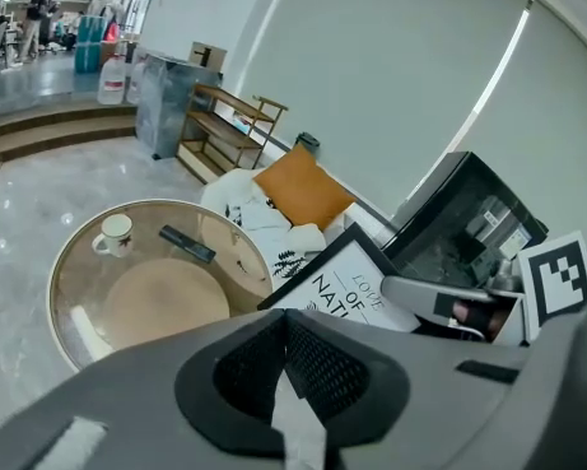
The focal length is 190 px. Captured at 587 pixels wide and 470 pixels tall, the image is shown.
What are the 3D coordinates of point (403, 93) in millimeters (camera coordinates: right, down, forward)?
(733, -899, 976)

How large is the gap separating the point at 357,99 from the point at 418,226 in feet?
3.488

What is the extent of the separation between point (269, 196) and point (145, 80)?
4.805ft

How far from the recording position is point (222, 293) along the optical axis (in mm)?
730

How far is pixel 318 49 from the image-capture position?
1051mm

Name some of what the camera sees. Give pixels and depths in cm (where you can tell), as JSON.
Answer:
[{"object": "cup", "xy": [111, 233], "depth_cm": 32.4}, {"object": "dark remote", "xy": [186, 245], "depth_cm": 50.1}, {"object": "orange cushion", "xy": [302, 189], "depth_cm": 112.5}, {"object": "table", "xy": [64, 279]}]

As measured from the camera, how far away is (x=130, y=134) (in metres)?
1.338

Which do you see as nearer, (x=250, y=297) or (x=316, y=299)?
(x=316, y=299)

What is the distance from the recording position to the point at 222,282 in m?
0.737

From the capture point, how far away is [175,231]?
0.502 metres

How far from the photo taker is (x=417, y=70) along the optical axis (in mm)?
865

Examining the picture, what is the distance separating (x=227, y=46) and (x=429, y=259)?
2022 mm

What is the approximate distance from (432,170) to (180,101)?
1886 mm

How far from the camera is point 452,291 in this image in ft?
0.440

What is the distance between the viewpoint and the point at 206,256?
51.5 cm

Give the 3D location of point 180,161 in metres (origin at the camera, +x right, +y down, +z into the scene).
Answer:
(-0.984, -0.633, 1.432)

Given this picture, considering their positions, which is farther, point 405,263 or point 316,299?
point 405,263

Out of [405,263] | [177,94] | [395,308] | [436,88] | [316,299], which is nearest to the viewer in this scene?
[395,308]
